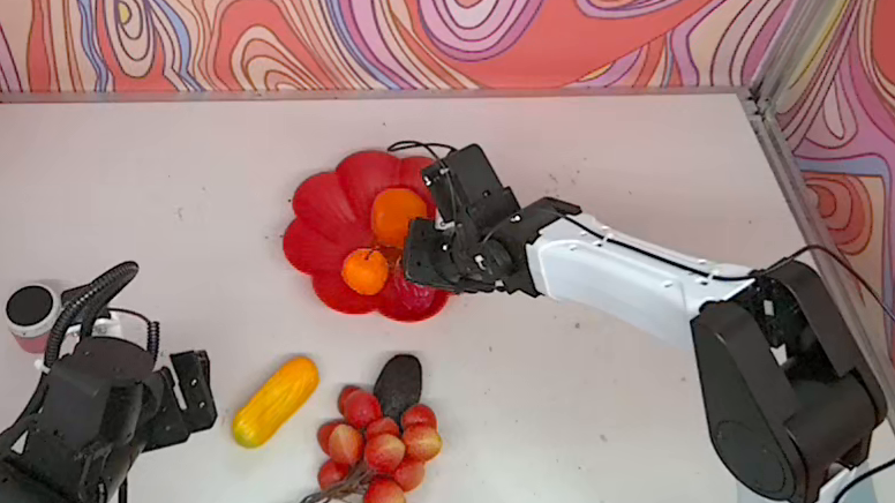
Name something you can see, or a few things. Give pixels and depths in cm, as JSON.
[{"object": "dark fake avocado", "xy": [397, 381], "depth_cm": 90.9}, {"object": "red fake grape bunch", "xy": [368, 457], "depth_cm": 80.9}]
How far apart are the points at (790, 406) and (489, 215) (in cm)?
31.0
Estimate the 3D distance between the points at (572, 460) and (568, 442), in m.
0.020
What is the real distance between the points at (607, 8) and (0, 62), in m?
0.874
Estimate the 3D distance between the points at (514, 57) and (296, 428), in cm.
63.2
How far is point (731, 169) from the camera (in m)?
1.161
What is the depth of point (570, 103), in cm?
126.3
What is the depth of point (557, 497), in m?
0.871
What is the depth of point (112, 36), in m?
1.198
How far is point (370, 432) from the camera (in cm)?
84.6
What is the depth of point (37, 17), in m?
1.171
